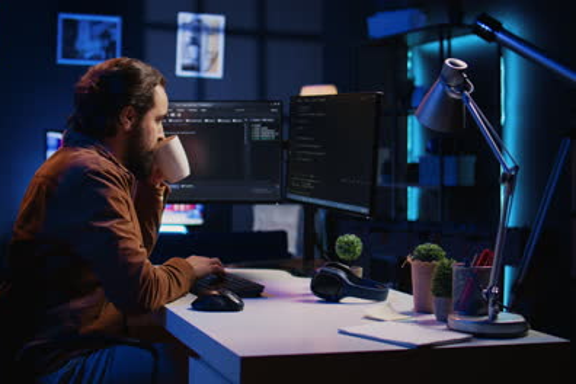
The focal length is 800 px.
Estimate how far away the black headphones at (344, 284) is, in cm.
193.5
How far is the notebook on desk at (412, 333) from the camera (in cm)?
148.5
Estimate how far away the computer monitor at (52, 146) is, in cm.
555.9
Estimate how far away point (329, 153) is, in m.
2.30
